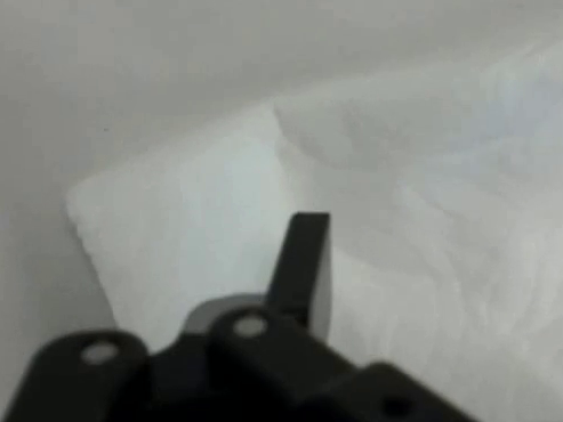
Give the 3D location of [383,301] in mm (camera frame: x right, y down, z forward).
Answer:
(26, 23, 216)

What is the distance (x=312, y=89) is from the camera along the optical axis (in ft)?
0.691

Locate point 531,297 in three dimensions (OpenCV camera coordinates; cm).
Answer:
(6.4, 2.2, 21.2)

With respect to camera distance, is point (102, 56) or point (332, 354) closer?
point (332, 354)

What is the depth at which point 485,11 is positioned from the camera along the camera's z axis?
19.7 cm

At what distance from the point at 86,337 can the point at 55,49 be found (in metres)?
0.125

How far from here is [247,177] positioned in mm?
218

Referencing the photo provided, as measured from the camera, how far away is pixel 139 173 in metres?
0.225

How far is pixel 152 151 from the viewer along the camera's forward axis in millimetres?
223

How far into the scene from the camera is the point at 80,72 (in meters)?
0.221

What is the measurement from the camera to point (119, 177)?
0.743 ft

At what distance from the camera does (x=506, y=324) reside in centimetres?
21.3

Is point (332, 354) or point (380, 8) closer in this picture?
point (332, 354)

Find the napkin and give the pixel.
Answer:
(527, 180)

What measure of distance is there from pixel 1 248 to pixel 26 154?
0.027 metres

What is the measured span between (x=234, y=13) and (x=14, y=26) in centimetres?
5.7

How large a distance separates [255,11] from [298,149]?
0.036m
